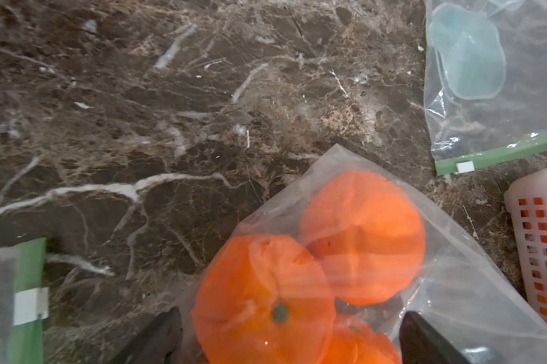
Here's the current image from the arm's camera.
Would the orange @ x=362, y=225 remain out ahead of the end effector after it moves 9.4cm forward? No.
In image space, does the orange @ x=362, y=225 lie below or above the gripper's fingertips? Above.
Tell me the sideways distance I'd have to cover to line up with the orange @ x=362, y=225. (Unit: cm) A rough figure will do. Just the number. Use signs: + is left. -4
